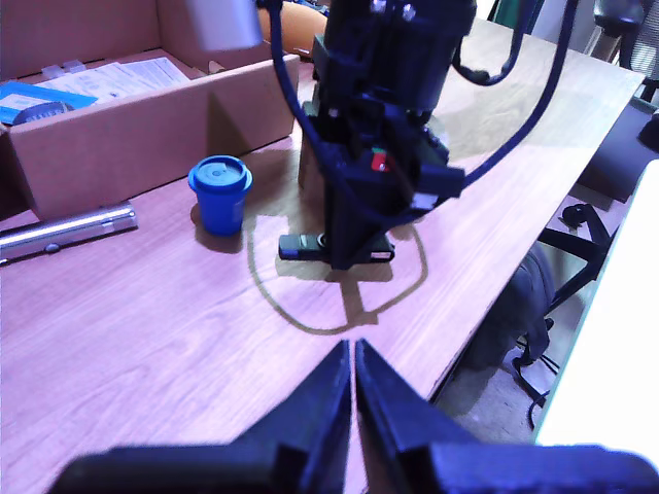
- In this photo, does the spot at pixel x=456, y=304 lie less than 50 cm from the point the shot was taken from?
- yes
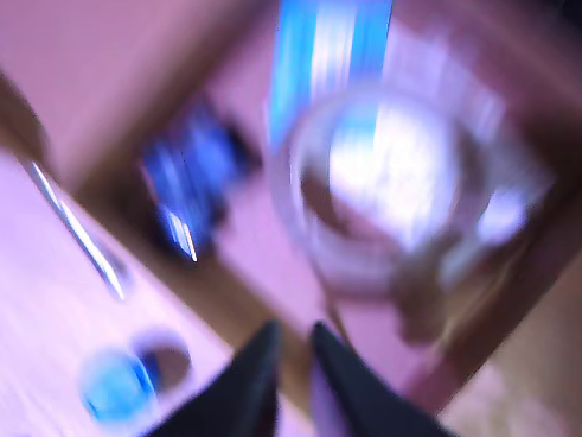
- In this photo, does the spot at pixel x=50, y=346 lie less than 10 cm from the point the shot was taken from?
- no
